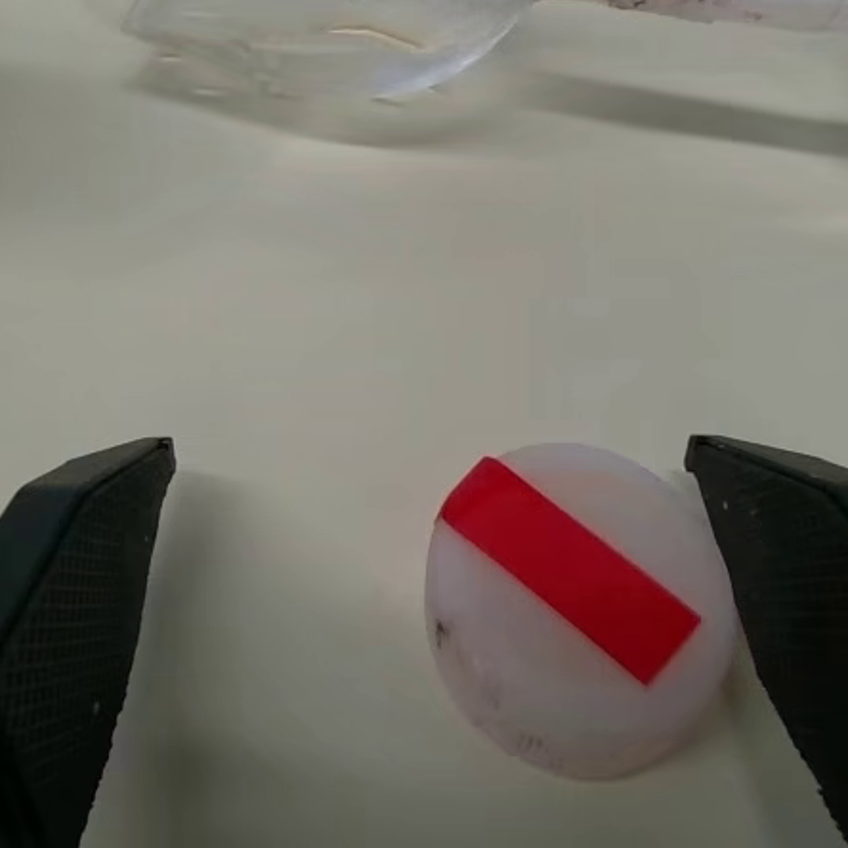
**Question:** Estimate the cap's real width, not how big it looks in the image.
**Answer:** 0.034 m.

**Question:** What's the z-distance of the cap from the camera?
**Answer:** 0.083 m.

